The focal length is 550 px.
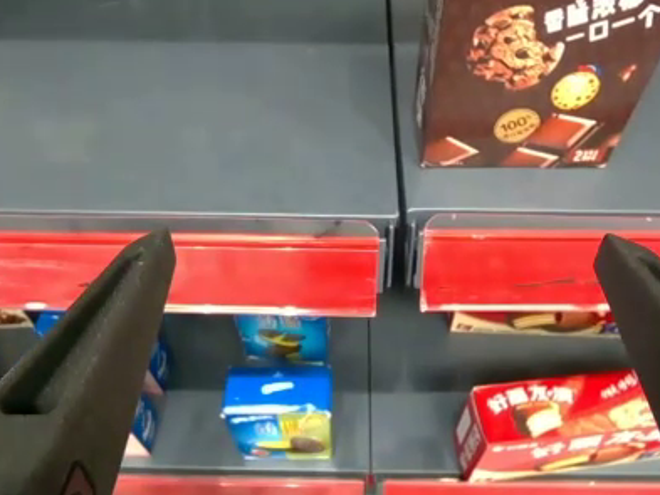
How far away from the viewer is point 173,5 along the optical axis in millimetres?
357

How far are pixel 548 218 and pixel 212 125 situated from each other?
170 millimetres

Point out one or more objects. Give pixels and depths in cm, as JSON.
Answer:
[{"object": "brown cookie box", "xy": [553, 57], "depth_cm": 21.0}]

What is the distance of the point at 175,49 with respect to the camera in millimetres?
329

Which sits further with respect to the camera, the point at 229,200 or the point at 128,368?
the point at 229,200

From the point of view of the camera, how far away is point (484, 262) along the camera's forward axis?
242mm

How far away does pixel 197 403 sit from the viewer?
23.25 inches

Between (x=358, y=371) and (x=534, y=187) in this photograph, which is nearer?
(x=534, y=187)

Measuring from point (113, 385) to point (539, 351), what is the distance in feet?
1.956

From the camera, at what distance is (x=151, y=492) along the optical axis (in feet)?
1.815

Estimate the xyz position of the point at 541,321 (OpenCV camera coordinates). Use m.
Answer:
(0.237, 0.083, 0.610)

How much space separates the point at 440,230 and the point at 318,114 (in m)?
0.096

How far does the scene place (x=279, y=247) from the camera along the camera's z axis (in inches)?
9.58

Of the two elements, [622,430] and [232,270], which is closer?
[232,270]

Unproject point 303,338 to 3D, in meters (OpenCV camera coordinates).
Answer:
(-0.028, 0.094, 0.569)

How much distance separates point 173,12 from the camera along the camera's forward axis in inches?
13.91

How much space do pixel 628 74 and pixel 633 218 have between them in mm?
61

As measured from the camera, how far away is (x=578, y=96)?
0.223 metres
